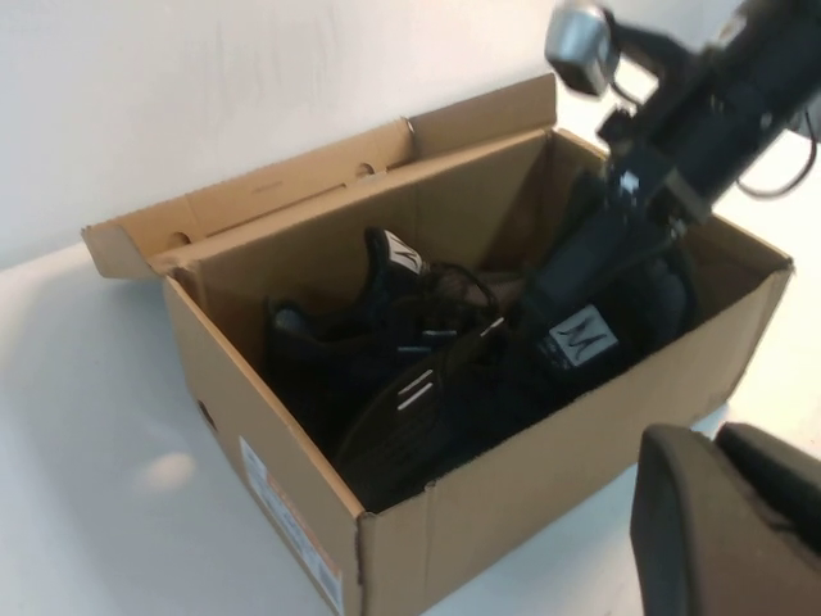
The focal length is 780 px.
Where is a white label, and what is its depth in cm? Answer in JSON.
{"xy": [583, 336], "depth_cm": 47.0}
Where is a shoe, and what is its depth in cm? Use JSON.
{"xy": [329, 362], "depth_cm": 46.5}
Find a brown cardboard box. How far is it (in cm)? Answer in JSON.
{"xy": [468, 179], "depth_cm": 55.4}
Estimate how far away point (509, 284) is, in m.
0.537
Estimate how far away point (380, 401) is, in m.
0.483
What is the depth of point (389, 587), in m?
0.381
